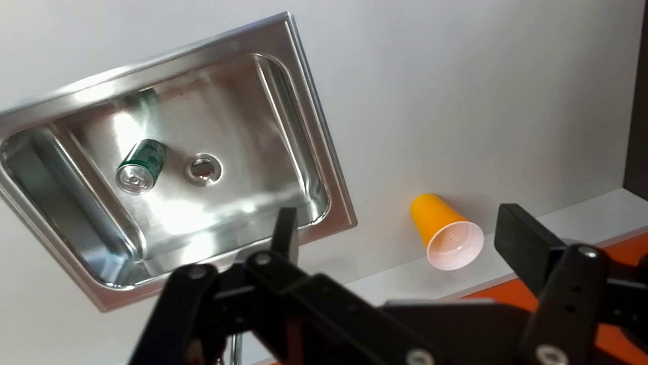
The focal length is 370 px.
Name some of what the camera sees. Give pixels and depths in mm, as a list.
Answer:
- sink [314, 121]: 567 mm
- cup [435, 218]: 593 mm
- can [147, 157]: 588 mm

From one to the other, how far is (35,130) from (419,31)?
23.51 inches

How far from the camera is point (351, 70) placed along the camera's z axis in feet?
1.776

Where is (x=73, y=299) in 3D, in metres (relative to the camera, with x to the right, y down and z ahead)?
(-0.447, 0.203, 0.656)

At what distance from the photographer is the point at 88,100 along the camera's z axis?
502 mm

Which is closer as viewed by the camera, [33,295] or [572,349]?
[572,349]

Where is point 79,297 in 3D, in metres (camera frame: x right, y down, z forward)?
(-0.437, 0.201, 0.656)

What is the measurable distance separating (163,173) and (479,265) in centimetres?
61.2

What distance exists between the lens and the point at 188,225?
0.722 metres

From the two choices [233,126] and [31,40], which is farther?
[233,126]

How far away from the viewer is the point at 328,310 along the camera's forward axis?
0.284ft

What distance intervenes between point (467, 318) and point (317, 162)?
517mm

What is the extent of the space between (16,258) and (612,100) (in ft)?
3.346

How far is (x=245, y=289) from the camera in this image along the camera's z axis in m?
0.113

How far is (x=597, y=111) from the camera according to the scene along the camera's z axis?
2.089ft

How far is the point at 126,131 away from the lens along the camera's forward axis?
0.623 m

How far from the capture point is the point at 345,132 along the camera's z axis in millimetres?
586

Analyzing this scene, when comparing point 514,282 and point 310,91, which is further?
point 514,282
